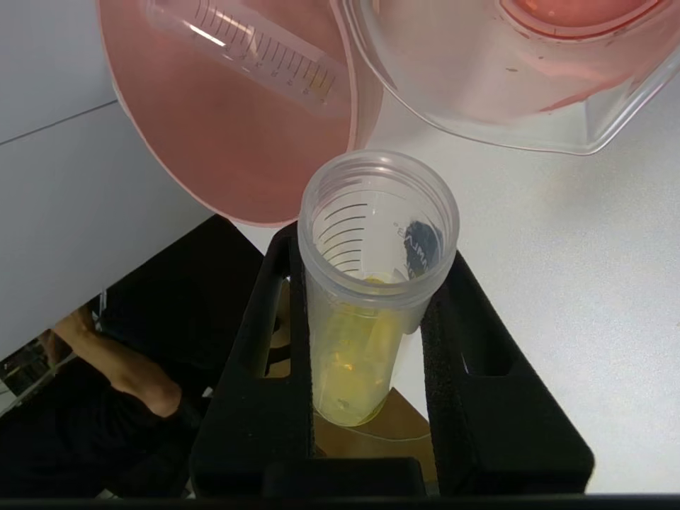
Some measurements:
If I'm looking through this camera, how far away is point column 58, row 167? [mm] It's about 399 mm away.
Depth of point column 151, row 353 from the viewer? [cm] Point column 151, row 353 sits about 89.1 cm away.
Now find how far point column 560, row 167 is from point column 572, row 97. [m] Best guess: 0.107 m.
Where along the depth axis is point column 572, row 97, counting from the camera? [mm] Maybe 120 mm.
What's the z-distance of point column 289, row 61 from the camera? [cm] Point column 289, row 61 sits about 23.0 cm away.
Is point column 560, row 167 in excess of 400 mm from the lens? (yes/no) No.
